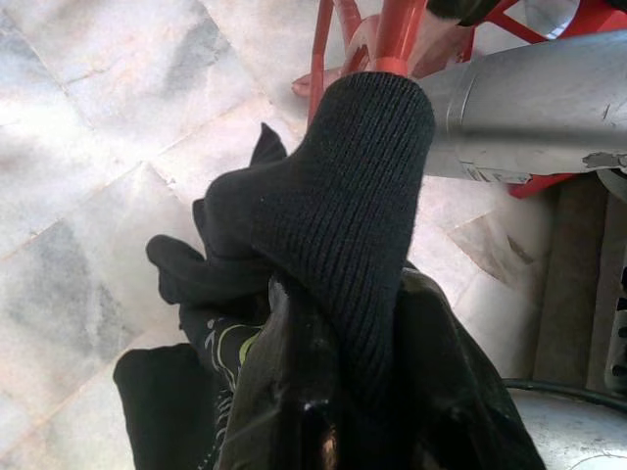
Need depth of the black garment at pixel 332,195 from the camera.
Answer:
It's 0.067 metres away.
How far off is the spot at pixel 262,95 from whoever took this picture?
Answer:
Depth: 0.847 metres.
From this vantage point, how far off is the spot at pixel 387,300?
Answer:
Roughly 0.063 metres from the viewpoint.
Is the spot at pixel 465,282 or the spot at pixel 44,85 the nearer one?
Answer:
Should be the spot at pixel 44,85.
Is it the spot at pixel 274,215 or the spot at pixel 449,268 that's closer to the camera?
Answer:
It looks like the spot at pixel 274,215 is nearer.
